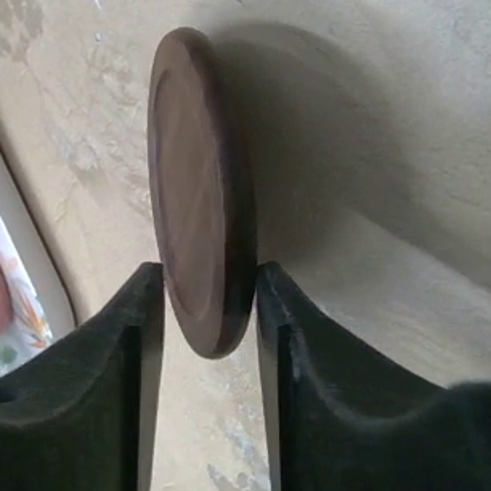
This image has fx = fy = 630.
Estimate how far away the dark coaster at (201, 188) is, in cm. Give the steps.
True size ≈ 8.3 cm
Edges: (183, 29), (220, 357)
Size in the image = √((220 - 183)² + (357 - 29)²) = 330 px
Depth = focal length · true size / size in the image = 630 · 8.3 / 330 = 15.8 cm
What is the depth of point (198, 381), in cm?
25.8
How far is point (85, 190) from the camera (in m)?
0.281
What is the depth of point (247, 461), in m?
0.249
